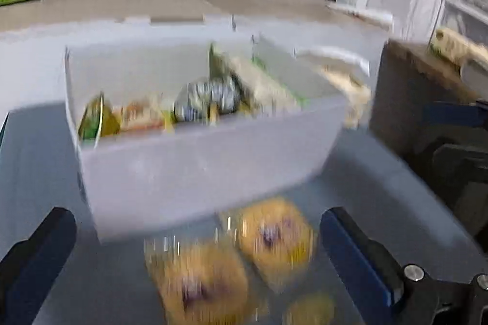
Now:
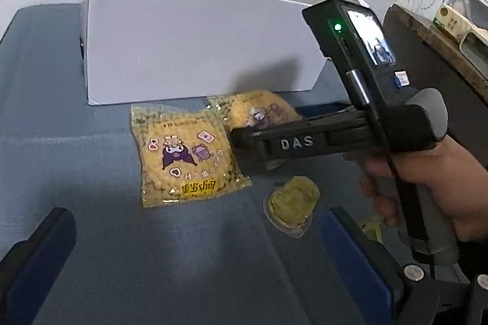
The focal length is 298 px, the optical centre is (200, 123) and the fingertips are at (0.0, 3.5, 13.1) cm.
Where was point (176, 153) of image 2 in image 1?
[195, 293]
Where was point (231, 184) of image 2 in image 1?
[250, 314]
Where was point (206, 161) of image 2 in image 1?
[224, 296]
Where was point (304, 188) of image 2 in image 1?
[319, 301]
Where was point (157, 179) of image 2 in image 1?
[180, 322]
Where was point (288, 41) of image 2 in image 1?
[293, 147]
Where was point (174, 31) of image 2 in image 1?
[174, 173]
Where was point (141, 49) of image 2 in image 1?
[143, 194]
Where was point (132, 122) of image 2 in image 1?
[147, 265]
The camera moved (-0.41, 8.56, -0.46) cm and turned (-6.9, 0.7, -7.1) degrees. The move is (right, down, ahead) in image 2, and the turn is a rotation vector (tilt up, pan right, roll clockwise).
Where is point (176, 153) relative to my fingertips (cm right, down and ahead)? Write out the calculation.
In image 1: (195, 293)
Lens distortion: too large to triangulate
Depth by eye ≈ 22.6 cm
Right of the camera = (x - centre x) · depth / focal length = (176 - 200) · 22.6 / 298 = -1.8 cm
Down from the camera = (y - centre y) · depth / focal length = (153 - 123) · 22.6 / 298 = 2.3 cm
From the fingertips = (right, down, depth) - fingertips = (-1.8, 2.3, 22.6) - (0.0, 3.5, 13.1) = (-1.8, -1.2, 9.5) cm
Between the fingers? no
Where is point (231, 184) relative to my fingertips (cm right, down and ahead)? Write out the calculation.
In image 1: (250, 314)
Lens distortion: too large to triangulate
Depth by eye ≈ 22.8 cm
Right of the camera = (x - centre x) · depth / focal length = (231 - 200) · 22.8 / 298 = 2.4 cm
Down from the camera = (y - centre y) · depth / focal length = (184 - 123) · 22.8 / 298 = 4.7 cm
From the fingertips = (right, down, depth) - fingertips = (2.4, 4.7, 22.8) - (0.0, 3.5, 13.1) = (2.4, 1.2, 9.7) cm
Between the fingers? no
